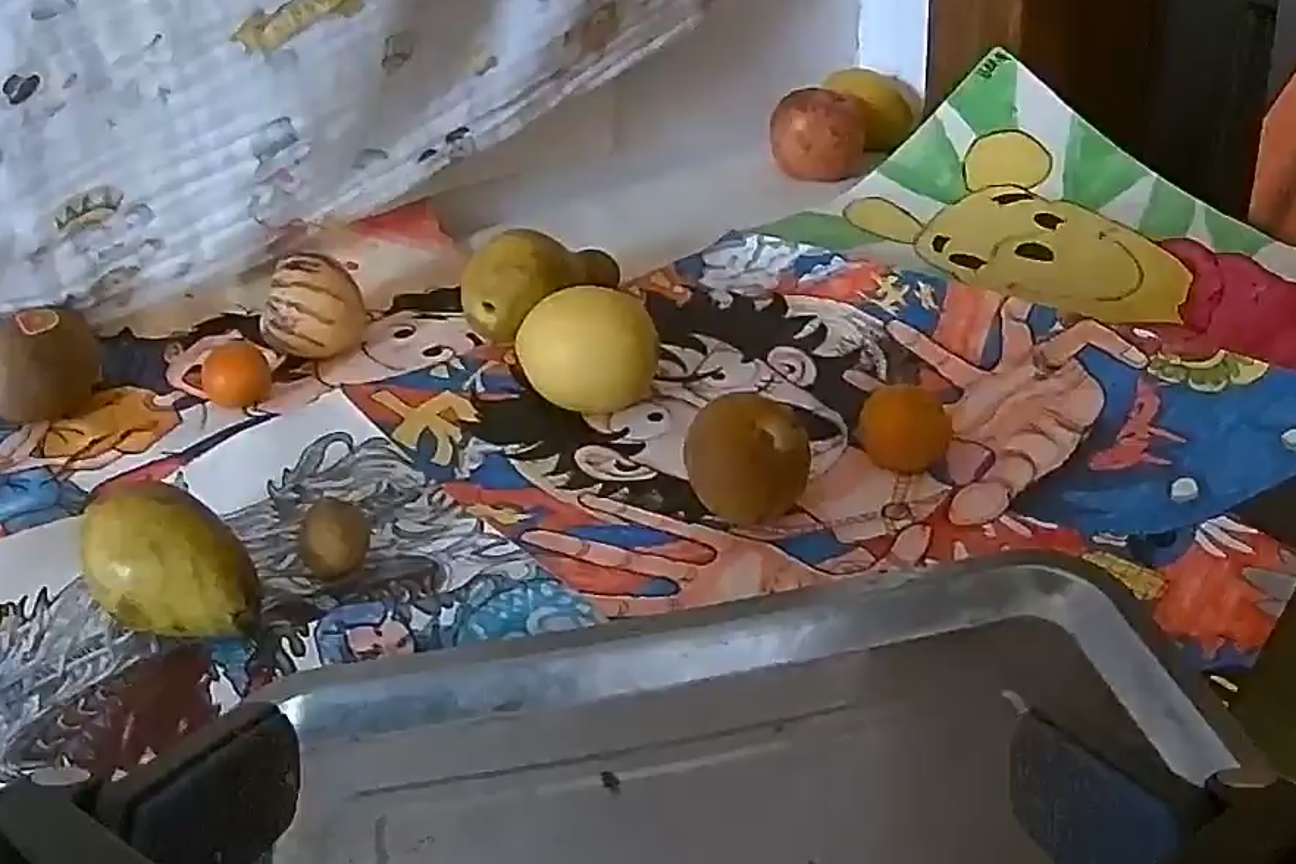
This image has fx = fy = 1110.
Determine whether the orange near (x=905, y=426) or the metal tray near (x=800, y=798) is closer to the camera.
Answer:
metal tray
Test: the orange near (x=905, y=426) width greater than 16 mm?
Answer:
yes
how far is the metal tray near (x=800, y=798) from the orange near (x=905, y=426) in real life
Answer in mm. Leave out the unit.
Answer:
176
